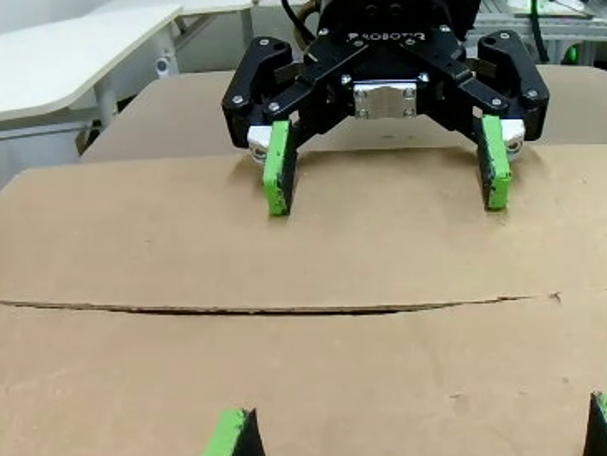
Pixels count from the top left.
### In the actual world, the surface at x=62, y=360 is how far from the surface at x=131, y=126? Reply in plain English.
As the crow flies, the surface at x=62, y=360 to the surface at x=131, y=126 is 479 mm.

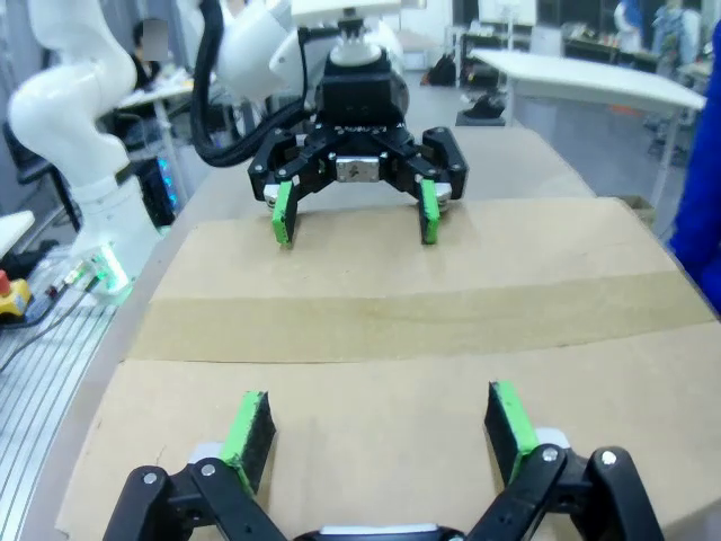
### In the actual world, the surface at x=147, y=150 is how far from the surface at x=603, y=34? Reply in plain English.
As the crow flies, the surface at x=147, y=150 to the surface at x=603, y=34 is 5369 mm.

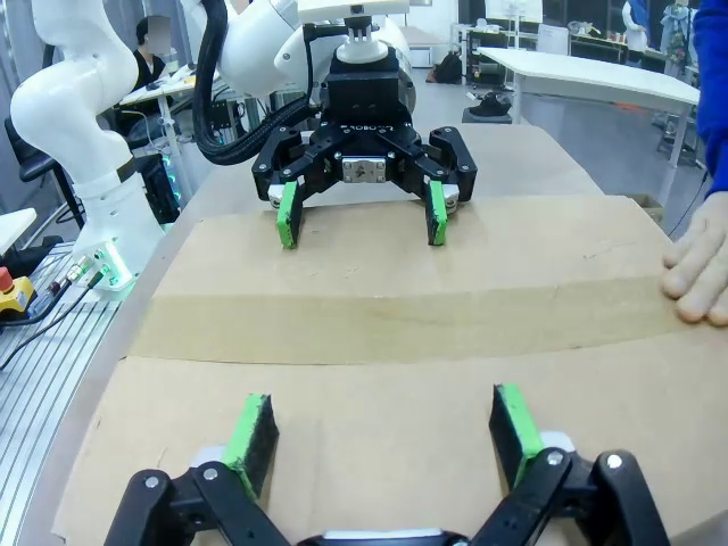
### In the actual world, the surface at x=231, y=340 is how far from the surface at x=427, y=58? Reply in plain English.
As the crow flies, the surface at x=231, y=340 to the surface at x=427, y=58 is 4455 mm.

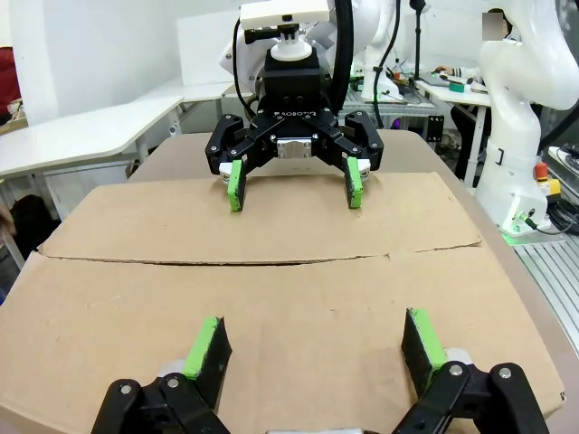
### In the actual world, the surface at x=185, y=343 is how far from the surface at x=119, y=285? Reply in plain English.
As the crow flies, the surface at x=185, y=343 to the surface at x=119, y=285 is 66 mm.

